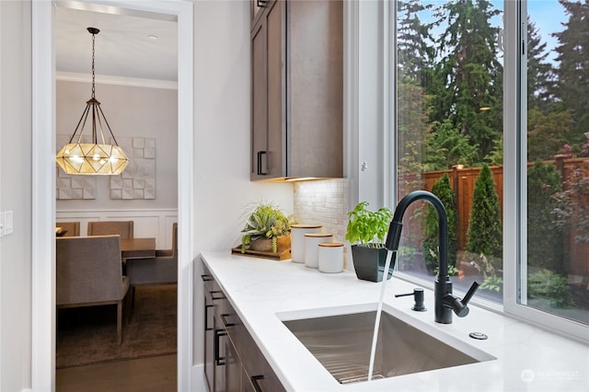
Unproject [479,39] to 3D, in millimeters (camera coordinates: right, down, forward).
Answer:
(656, -557, 1458)

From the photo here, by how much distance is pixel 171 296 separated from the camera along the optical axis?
485 centimetres

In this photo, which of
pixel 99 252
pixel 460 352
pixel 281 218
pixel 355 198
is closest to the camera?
pixel 460 352

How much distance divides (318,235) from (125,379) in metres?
1.72

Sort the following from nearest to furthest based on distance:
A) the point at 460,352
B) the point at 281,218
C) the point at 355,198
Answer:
the point at 460,352, the point at 355,198, the point at 281,218

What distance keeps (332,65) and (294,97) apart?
277mm

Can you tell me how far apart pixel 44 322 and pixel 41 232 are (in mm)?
496

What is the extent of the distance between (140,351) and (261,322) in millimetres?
2449

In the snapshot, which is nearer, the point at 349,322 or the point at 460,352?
the point at 460,352

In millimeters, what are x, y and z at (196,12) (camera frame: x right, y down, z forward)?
(-590, -1105, 2469)

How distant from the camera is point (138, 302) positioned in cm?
465

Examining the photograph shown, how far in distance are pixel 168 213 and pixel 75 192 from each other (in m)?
1.17

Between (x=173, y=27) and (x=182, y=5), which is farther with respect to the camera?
(x=173, y=27)

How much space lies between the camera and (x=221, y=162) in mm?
2516

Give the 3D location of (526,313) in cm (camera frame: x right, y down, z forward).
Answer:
(67, 34, 119)

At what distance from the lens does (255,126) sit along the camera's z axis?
96.8 inches

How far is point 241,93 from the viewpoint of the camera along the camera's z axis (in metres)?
2.56

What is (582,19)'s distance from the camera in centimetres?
108

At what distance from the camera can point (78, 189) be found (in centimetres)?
520

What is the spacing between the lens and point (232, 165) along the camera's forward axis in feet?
8.34

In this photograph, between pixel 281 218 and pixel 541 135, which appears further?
pixel 281 218

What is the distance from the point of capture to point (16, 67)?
2.01 meters

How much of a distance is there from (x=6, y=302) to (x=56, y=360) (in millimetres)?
1303
